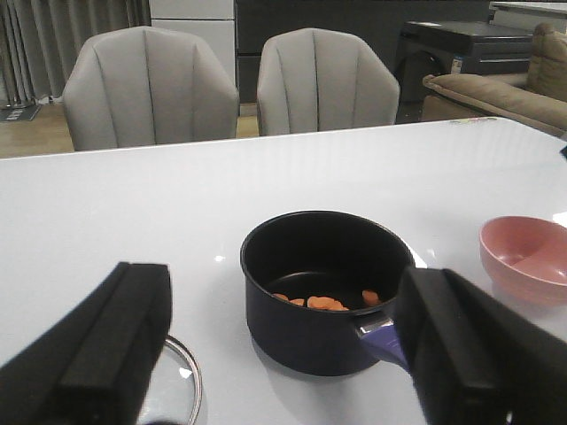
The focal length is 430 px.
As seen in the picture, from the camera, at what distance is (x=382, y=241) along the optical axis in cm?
46.7

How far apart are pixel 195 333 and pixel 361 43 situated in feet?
4.03

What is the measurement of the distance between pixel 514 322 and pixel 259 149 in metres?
0.83

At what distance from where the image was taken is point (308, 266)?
0.53m

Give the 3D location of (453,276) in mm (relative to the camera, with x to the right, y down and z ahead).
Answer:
(39, 19, 101)

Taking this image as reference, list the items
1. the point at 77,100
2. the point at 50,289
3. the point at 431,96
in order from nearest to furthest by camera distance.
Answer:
1. the point at 50,289
2. the point at 77,100
3. the point at 431,96

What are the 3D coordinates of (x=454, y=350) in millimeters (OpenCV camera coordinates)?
(31, 29, 80)

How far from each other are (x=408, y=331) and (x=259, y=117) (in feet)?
4.13

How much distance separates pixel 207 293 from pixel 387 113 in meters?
1.08

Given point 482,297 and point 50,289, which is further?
point 50,289

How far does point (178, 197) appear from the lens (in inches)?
27.71

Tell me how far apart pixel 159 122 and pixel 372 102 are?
2.247 ft

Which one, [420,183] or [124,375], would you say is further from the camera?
[420,183]

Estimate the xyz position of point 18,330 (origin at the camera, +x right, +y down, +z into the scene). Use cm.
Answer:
(-27.1, 14.1, 44.6)

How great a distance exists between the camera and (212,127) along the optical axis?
4.361ft

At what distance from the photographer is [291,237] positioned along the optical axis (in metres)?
0.51

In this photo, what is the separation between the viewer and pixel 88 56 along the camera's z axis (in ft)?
3.99

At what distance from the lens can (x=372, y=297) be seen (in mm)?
484

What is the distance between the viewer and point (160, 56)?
1310 mm

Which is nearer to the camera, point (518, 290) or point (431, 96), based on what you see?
point (518, 290)

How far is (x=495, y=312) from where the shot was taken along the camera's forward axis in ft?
0.27

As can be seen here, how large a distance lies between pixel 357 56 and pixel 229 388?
1.24m

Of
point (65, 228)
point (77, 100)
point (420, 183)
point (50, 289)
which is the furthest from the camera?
point (77, 100)
